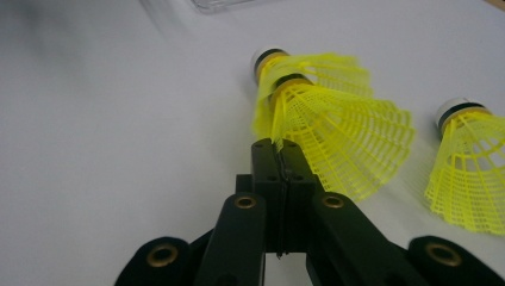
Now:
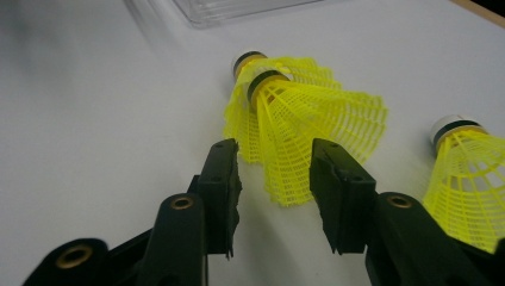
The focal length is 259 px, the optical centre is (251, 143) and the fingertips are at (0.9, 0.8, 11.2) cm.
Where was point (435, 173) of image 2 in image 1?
[440, 154]
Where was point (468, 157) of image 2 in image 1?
[472, 138]
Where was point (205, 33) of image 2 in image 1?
[213, 19]
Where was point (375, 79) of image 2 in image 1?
[380, 62]
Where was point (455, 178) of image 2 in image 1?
[459, 158]
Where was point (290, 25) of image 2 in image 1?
[297, 11]
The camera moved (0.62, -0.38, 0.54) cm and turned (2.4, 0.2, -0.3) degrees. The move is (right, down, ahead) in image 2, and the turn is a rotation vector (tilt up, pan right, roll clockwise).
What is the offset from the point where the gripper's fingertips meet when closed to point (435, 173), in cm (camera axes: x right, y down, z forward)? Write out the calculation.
Match in image 1: (440, 154)
Lens distortion: small
Without the rotation = (440, 154) rotated by (-2.4, -0.2, 0.3) degrees = (439, 166)
Parallax in y = 166 - 173 = -7 px, too small to triangulate
Depth by eye: about 14.2 cm
Right of the camera = (x - centre x) * depth / focal length = (435 - 251) * 14.2 / 259 = 10.1 cm
Down from the camera = (y - centre y) * depth / focal length = (173 - 143) * 14.2 / 259 = 1.6 cm
Offset = (right, down, depth) - fingertips = (10.1, 1.6, 14.2) - (0.9, 0.8, 11.2) = (9.2, 0.8, 3.0) cm
Between the fingers? no
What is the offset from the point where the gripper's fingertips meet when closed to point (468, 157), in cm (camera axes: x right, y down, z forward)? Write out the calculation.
Match in image 1: (472, 138)
Lens distortion: small
Without the rotation = (472, 138) rotated by (-2.4, -0.2, 0.3) degrees = (470, 150)
Parallax in y = 150 - 157 = -7 px, too small to triangulate
Depth by eye: about 12.9 cm
Right of the camera = (x - centre x) * depth / focal length = (468 - 251) * 12.9 / 259 = 10.8 cm
Down from the camera = (y - centre y) * depth / focal length = (157 - 143) * 12.9 / 259 = 0.7 cm
Offset = (right, down, depth) - fingertips = (10.8, 0.7, 12.9) - (0.9, 0.8, 11.2) = (9.9, -0.1, 1.7) cm
Between the fingers? no
